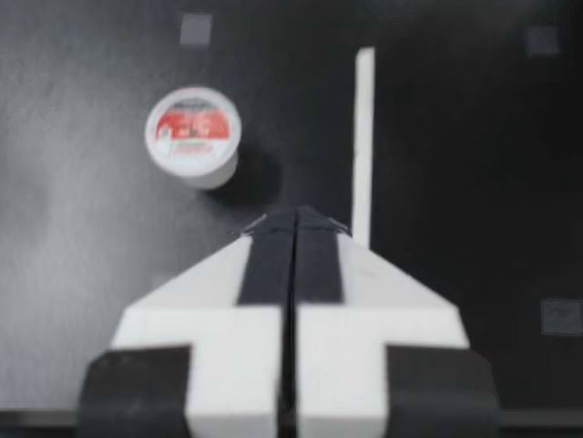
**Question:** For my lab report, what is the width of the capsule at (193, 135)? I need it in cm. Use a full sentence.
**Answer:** The estimated width of the capsule at (193, 135) is 5.1 cm.

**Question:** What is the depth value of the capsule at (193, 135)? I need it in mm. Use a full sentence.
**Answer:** In camera coordinates, the capsule at (193, 135) has a depth of 306 mm.

